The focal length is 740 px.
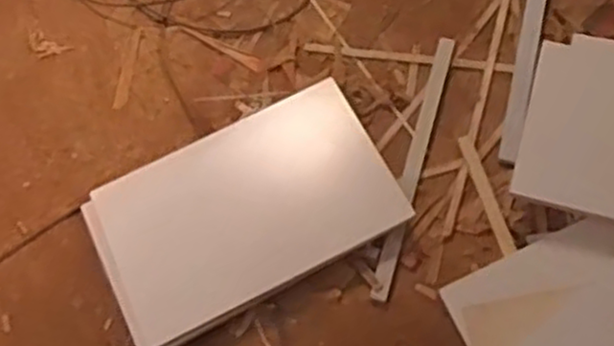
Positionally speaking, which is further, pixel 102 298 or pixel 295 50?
pixel 295 50

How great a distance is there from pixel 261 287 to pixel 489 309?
0.422 meters

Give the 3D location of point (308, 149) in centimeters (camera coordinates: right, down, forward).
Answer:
(0.4, -4.7, 149.1)

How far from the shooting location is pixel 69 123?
155.7 cm

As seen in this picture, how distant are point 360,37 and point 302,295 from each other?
595 mm

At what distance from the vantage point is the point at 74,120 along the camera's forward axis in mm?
1559

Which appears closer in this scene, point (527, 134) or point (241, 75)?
point (527, 134)

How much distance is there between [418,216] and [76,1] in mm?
928

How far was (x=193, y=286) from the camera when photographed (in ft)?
4.653

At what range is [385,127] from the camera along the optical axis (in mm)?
1543

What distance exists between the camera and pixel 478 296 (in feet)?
4.492

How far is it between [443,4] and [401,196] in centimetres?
51.1

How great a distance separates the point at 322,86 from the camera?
153.3 centimetres

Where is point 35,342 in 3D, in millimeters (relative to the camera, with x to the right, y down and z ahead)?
(-507, 317, 1416)

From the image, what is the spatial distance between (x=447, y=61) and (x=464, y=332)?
0.579m

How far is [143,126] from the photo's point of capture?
156.7 centimetres

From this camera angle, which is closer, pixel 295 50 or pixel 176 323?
pixel 176 323

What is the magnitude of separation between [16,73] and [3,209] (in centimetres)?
31.5

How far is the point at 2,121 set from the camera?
1.560m

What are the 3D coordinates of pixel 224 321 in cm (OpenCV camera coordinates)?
(-15.2, 27.5, 139.1)

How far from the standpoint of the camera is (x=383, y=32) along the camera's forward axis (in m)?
1.642
